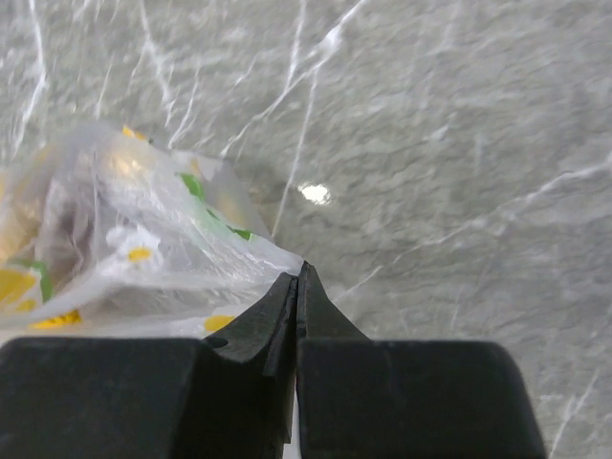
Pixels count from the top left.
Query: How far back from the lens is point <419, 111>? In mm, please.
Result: 260
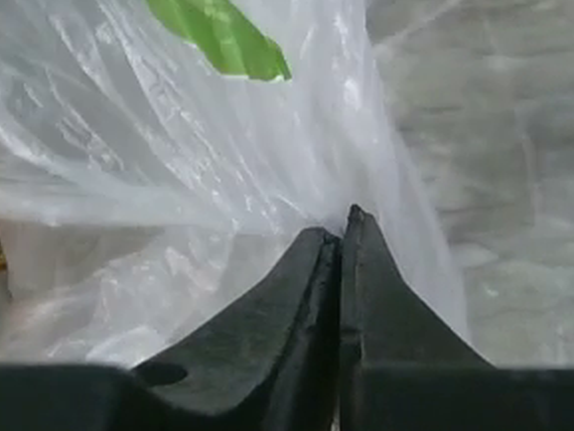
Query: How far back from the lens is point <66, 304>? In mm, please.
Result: 215
